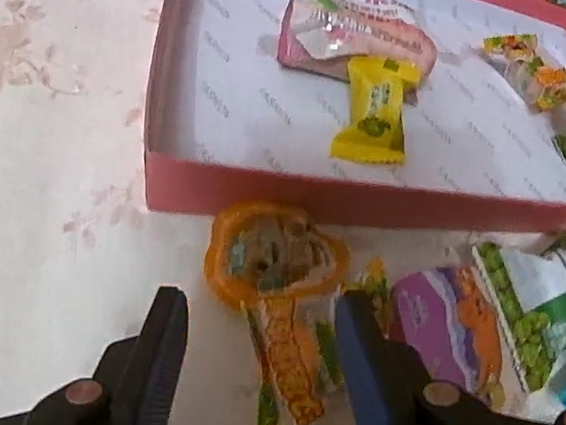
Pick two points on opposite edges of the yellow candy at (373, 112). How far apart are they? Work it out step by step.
True span ≈ 4.7 cm
Edges: (366, 164), (382, 57)
Apparent span = √((382 − 366)² + (164 − 57)²) = 108 px
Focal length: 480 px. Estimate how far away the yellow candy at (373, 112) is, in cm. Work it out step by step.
Depth = focal length × true span ÷ apparent span = 480 × 4.7 ÷ 108 = 20.9 cm
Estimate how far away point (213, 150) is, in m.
0.19
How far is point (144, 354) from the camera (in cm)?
9.0
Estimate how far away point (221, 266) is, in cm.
15.1
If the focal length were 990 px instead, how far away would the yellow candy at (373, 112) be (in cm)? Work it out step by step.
Depth = focal length × true span ÷ apparent span = 990 × 4.7 ÷ 108 = 43.1 cm
